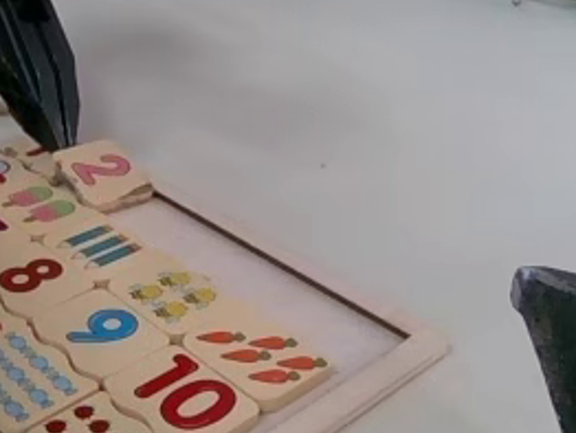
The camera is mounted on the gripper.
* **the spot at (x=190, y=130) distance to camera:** 37 centimetres
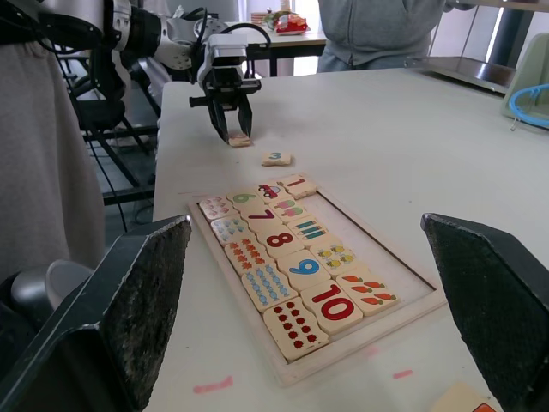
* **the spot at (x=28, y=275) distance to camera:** 40 centimetres
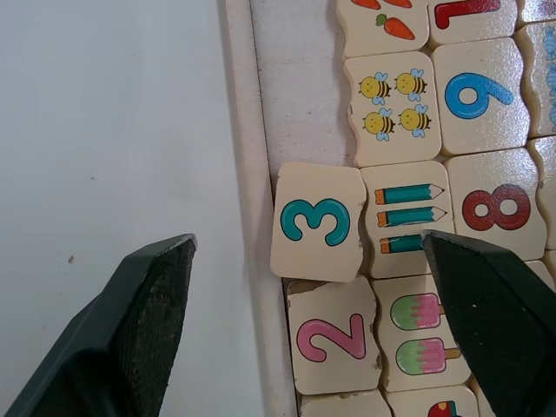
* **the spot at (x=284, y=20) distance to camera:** 11 centimetres
